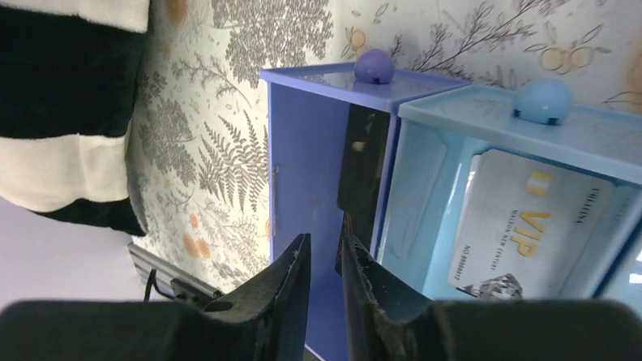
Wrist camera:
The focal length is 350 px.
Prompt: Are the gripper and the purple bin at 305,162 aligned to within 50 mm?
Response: Yes

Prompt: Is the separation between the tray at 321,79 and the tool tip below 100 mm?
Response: Yes

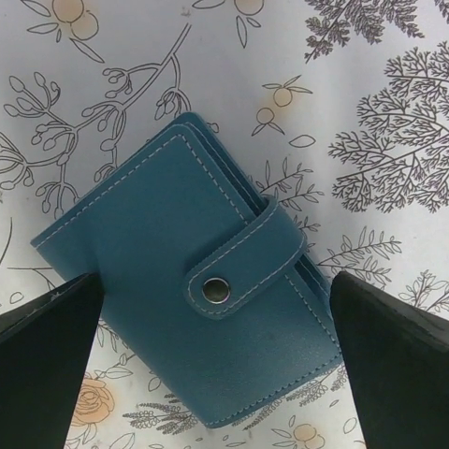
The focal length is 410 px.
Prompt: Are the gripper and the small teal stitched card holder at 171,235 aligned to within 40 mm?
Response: Yes

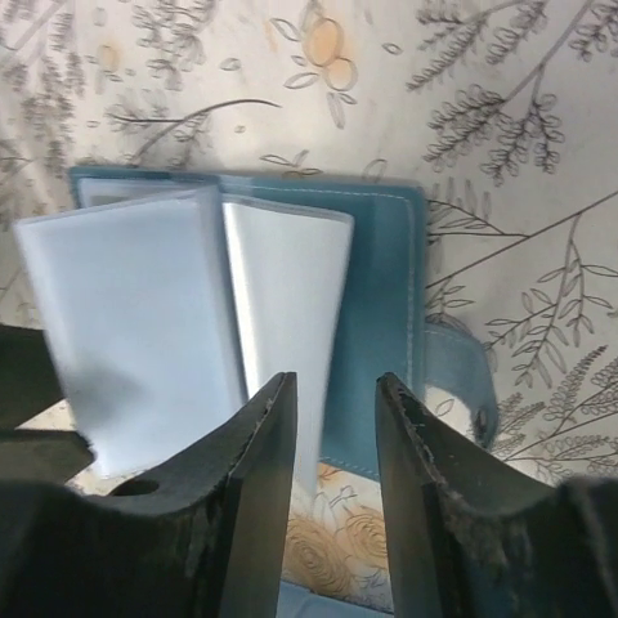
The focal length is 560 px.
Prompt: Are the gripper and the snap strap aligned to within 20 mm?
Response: No

